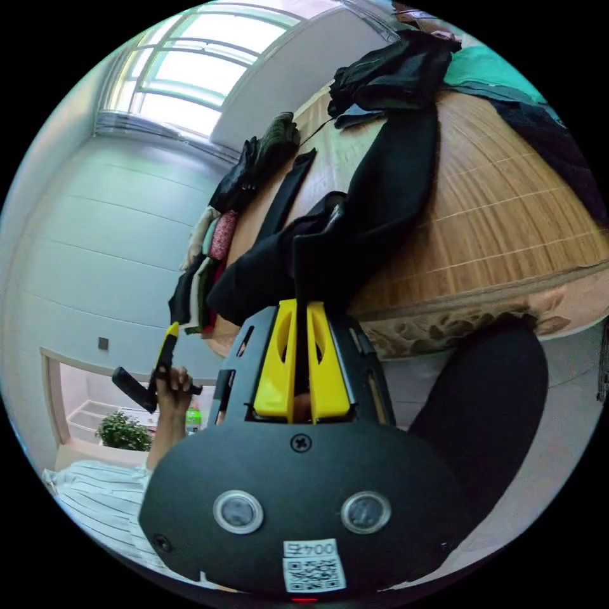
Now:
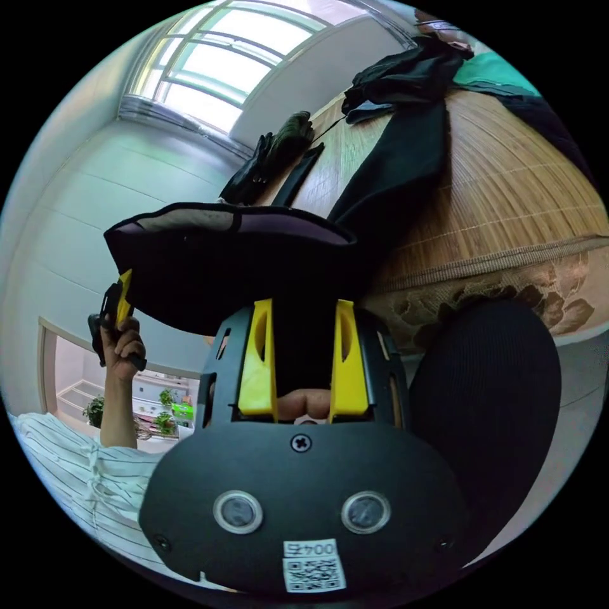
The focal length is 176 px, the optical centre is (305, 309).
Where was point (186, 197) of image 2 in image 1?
[173, 206]
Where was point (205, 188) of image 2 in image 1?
[192, 195]
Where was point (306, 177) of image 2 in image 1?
[302, 185]
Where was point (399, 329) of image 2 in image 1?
[397, 343]
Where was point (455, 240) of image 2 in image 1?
[444, 275]
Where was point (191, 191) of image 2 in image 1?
[178, 199]
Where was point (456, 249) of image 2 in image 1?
[445, 284]
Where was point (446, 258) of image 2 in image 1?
[435, 291]
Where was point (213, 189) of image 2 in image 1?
[199, 195]
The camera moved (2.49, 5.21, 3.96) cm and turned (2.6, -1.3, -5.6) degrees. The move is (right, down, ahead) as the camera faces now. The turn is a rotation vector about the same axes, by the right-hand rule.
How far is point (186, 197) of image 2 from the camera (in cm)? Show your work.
Same point in image 1: (173, 206)
Lens distortion: too large to triangulate
Estimated depth ≈ 160.5 cm
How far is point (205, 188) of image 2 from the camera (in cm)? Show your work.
Same point in image 1: (192, 195)
Lens distortion: too large to triangulate
Estimated depth ≈ 177.0 cm
